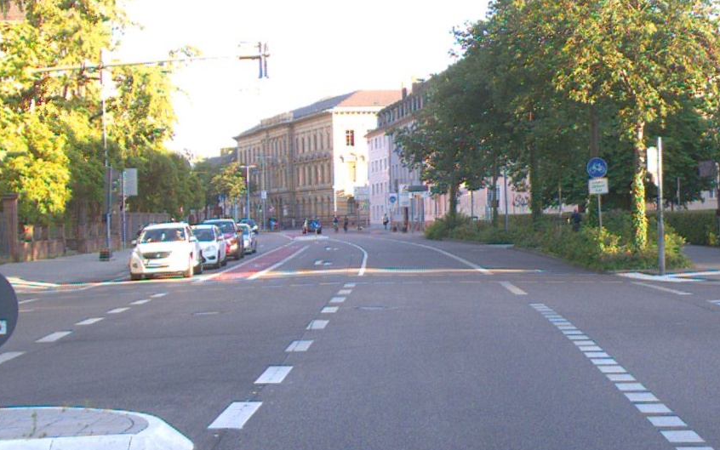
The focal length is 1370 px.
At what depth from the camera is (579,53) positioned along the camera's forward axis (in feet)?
115

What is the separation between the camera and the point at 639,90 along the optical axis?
36685 millimetres

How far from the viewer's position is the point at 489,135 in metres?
62.4

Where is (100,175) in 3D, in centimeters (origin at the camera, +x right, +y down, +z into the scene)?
(-1389, -255, 7550)

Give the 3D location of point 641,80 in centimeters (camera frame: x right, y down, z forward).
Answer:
(736, -361, 3552)

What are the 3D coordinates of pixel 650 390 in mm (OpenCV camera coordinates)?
(2571, 1397, 12009)

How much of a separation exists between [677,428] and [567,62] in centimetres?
2812

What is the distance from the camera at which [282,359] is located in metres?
15.1

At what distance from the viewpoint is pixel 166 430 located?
9221 millimetres

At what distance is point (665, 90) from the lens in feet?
128

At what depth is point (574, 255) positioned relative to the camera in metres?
43.8

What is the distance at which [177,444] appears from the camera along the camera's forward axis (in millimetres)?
9039

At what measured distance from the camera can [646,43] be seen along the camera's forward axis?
117 feet
